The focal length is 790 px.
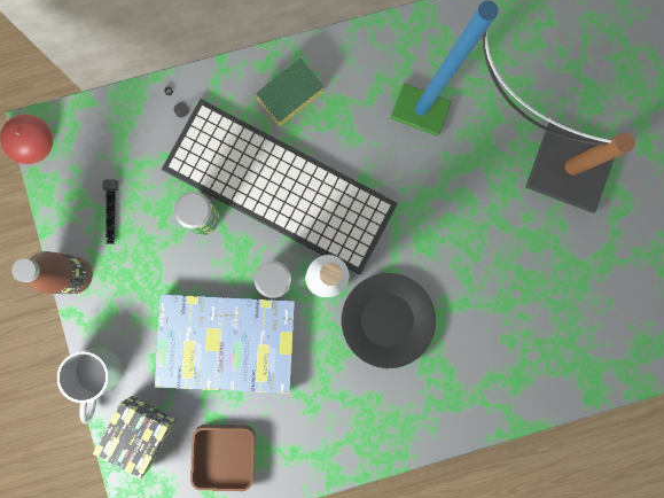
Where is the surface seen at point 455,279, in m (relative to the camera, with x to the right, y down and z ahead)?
(0.199, 0.049, 1.269)

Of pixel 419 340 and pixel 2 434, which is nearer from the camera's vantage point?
pixel 419 340

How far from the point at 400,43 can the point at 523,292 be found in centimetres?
45.1

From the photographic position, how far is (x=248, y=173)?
1.246m

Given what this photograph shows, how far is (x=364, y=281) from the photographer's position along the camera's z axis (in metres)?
1.243

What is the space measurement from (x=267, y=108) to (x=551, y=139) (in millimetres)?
458

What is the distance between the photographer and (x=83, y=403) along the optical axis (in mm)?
1147

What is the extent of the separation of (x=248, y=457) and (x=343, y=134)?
0.534m

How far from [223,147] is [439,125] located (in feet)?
1.145

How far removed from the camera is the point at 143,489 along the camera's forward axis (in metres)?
1.226

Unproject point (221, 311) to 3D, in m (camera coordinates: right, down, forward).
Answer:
(-0.170, 0.096, 1.214)

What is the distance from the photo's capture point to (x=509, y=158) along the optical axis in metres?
1.285

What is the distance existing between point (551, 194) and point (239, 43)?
1.009 metres

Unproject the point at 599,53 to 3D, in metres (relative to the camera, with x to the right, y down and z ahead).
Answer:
(0.441, -0.322, 1.302)

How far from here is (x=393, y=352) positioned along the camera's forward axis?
124.8 cm

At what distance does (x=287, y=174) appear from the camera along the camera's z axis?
124.9 centimetres

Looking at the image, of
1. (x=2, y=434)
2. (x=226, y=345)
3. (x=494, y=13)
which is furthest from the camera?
(x=2, y=434)

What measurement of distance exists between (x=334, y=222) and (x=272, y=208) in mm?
101

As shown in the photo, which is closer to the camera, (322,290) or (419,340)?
(322,290)

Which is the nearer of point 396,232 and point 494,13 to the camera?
point 494,13

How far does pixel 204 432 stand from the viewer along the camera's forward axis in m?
1.232

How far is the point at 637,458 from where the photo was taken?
214.0cm

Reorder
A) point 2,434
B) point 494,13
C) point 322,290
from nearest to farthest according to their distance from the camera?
point 494,13, point 322,290, point 2,434
